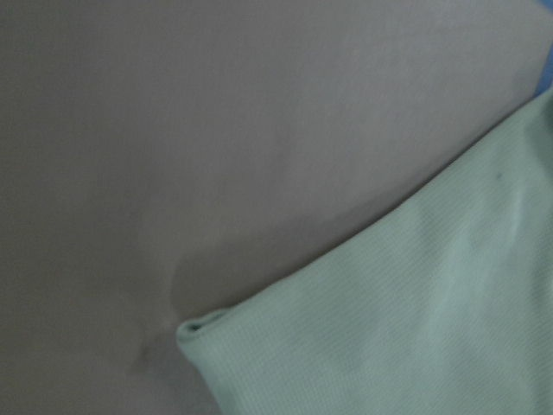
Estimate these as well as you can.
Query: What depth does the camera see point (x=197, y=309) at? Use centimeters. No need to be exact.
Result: 17
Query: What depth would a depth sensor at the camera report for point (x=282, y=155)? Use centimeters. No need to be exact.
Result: 18
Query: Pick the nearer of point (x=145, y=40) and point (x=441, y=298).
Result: point (x=145, y=40)
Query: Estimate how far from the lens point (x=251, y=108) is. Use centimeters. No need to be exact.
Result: 18
